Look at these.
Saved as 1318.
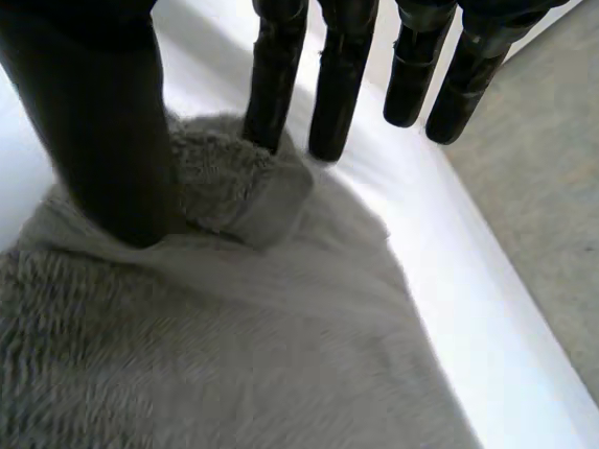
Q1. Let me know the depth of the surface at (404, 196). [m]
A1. 0.453 m

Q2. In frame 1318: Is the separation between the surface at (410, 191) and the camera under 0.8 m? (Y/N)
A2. Y

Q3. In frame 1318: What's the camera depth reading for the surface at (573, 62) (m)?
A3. 0.679 m

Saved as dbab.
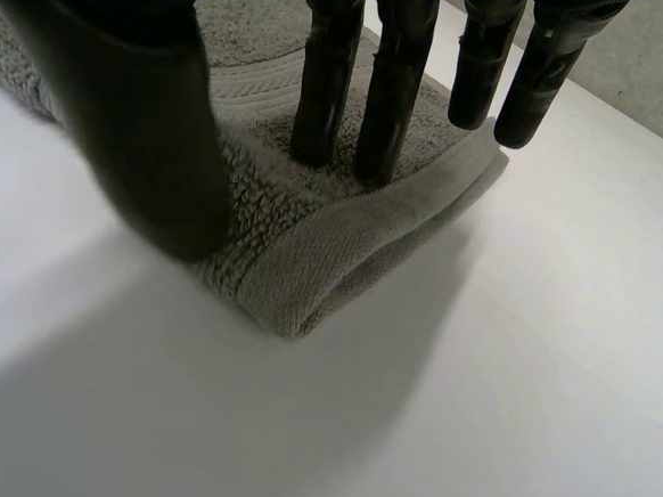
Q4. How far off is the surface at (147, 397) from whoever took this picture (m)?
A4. 0.162 m

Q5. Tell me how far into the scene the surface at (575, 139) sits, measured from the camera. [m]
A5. 0.417 m

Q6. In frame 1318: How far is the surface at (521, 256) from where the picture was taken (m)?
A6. 0.648 m

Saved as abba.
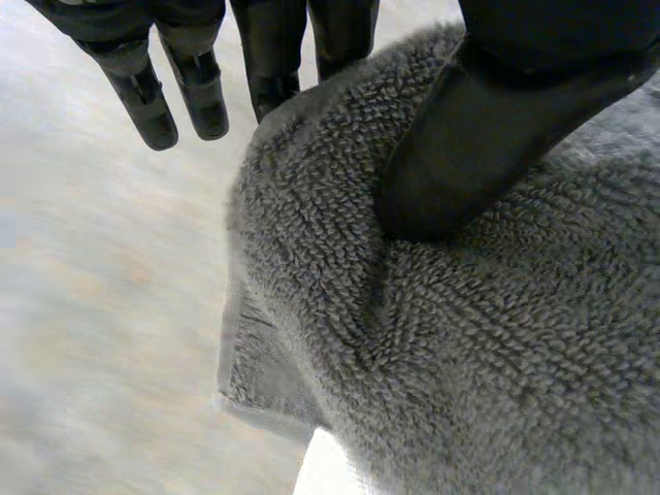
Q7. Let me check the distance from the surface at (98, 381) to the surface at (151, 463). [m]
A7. 0.125 m

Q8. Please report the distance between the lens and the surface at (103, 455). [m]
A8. 0.500 m

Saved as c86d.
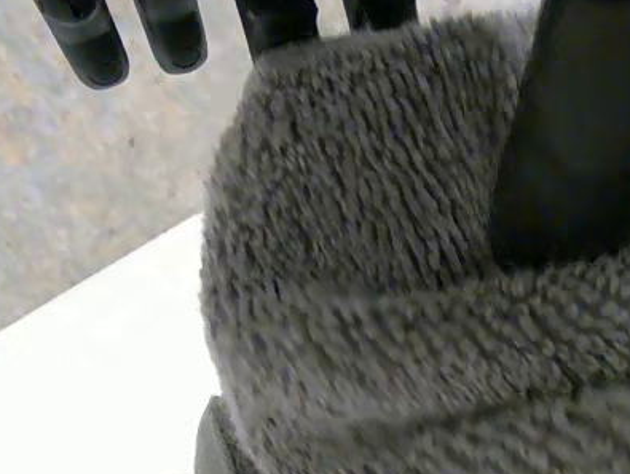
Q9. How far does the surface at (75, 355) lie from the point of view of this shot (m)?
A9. 0.470 m

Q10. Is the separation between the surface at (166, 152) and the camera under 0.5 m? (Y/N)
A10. N

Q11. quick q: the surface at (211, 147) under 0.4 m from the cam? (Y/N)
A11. N

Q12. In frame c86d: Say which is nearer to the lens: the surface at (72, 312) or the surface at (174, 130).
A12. the surface at (72, 312)

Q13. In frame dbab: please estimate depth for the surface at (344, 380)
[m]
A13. 0.191 m

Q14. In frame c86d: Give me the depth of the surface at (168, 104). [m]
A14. 0.677 m

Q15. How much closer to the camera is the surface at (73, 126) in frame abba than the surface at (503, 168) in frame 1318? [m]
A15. 0.180 m

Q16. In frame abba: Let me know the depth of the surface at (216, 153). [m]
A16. 0.575 m

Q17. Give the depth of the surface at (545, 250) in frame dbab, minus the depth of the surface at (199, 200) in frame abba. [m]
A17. -0.279 m

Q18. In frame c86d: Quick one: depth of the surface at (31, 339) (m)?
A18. 0.571 m

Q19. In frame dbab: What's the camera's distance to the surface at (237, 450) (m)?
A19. 0.163 m

